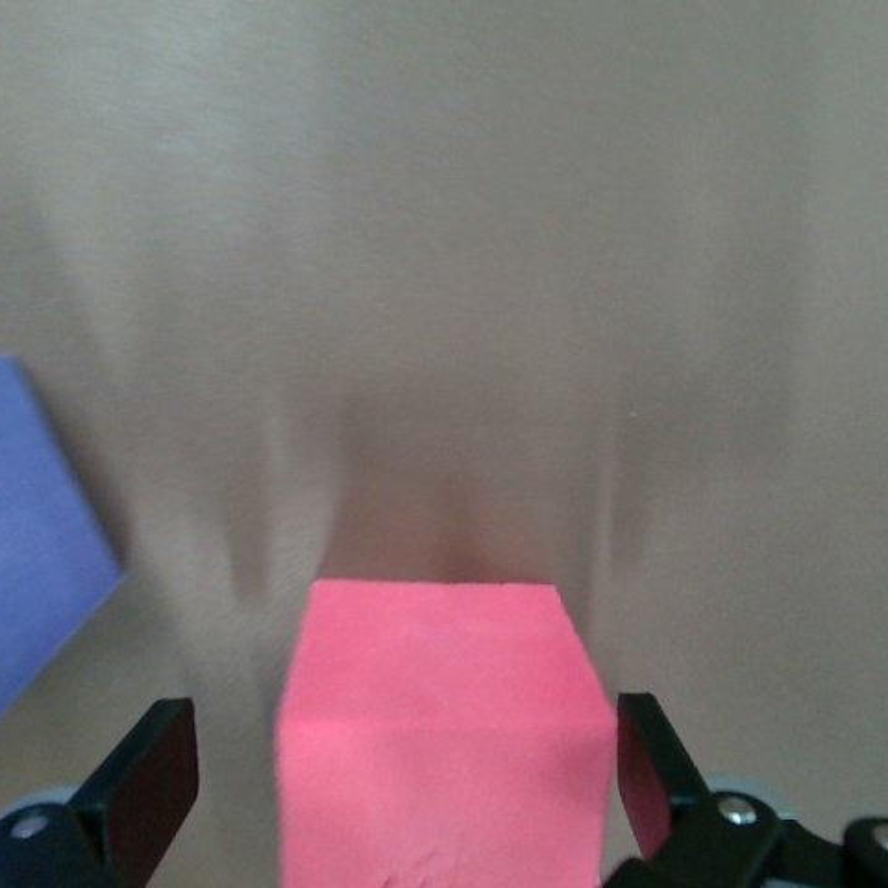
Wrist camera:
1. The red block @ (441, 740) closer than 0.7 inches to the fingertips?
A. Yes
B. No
B
